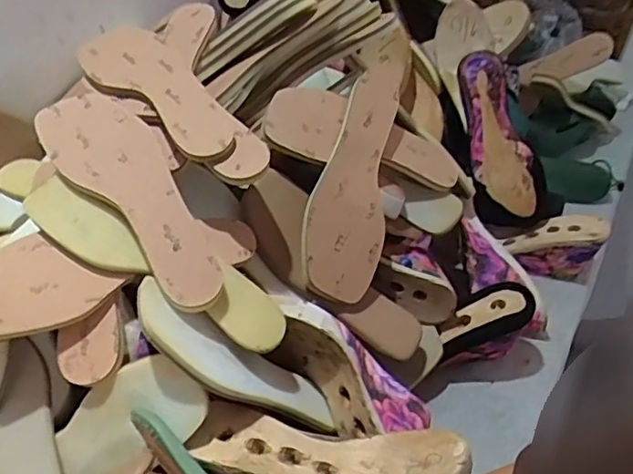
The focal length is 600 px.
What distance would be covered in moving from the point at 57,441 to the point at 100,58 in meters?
0.371

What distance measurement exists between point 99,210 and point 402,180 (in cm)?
31.8

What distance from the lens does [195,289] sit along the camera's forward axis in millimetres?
502

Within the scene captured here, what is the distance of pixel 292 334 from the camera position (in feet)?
1.904

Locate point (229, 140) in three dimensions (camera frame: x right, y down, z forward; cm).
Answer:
(-7.7, -8.6, 53.8)

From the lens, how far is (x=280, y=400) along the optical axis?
540 mm

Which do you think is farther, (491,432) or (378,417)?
(491,432)

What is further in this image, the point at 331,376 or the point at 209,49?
the point at 209,49

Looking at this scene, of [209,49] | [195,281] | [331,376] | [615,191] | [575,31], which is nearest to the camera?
[195,281]

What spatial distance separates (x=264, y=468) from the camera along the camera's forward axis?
490 millimetres

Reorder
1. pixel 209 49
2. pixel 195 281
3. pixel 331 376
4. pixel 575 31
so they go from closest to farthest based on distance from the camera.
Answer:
pixel 195 281 → pixel 331 376 → pixel 209 49 → pixel 575 31

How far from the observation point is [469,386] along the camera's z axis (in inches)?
26.84

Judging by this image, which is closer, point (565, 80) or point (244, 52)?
point (244, 52)

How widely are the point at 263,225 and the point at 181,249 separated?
0.096m

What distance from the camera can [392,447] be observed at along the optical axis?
51.8 cm

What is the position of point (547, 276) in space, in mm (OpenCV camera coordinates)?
(310, 53, 811)

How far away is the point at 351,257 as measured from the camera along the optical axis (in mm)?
599

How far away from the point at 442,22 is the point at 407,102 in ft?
0.464

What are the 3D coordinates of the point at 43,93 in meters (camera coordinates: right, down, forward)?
(-0.342, -0.180, 0.756)

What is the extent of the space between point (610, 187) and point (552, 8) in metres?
0.373

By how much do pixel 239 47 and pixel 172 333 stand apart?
0.318 m

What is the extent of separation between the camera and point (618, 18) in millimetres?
1080

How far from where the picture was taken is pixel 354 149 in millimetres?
612
